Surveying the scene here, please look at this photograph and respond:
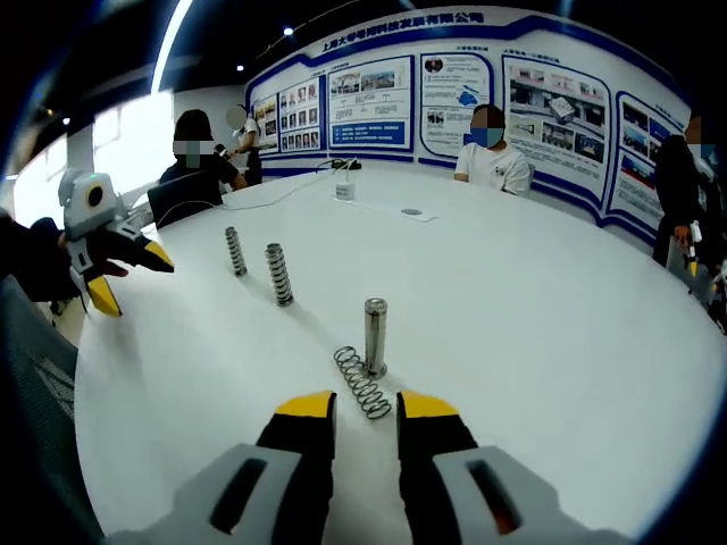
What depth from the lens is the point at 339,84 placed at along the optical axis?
210.0 centimetres

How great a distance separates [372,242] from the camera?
32.6 cm

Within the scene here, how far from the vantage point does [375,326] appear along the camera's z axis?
12.1 centimetres

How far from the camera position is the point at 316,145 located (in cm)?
278.9

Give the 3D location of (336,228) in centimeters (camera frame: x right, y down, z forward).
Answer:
(-4.8, -8.2, 37.1)

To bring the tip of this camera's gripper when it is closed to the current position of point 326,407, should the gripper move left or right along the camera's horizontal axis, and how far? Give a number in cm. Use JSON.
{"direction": "left", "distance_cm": 2.1}

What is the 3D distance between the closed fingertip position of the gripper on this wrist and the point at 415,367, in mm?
40

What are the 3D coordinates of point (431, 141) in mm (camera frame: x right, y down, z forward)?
(589, -1289, 1888)

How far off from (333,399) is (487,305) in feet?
0.57

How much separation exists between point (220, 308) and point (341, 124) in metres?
2.89

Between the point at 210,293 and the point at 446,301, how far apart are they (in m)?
0.25

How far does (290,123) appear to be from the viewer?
9.437 feet

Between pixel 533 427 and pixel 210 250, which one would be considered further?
pixel 210 250

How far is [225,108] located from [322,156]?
277.2 centimetres

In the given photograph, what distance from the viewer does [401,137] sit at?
2050 mm

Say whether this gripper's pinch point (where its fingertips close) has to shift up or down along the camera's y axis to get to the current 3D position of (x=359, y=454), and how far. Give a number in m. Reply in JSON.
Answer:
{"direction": "down", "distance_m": 0.030}

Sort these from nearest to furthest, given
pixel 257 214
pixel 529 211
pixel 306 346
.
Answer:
pixel 306 346
pixel 257 214
pixel 529 211

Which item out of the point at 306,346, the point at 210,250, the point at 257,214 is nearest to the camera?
the point at 306,346

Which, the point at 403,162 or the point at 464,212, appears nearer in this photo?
the point at 464,212

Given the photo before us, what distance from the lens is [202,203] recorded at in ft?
1.82

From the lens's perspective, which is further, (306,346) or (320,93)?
(320,93)

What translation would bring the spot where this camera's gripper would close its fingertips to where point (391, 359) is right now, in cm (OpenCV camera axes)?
(1.3, -0.7, 3.4)

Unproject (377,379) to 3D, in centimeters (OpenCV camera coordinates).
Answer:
(0.7, 6.4, 14.5)

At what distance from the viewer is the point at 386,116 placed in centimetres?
200.6

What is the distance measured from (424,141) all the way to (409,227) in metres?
2.03

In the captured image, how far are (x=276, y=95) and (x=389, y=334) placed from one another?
4234 millimetres

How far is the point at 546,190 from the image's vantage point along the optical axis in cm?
142.2
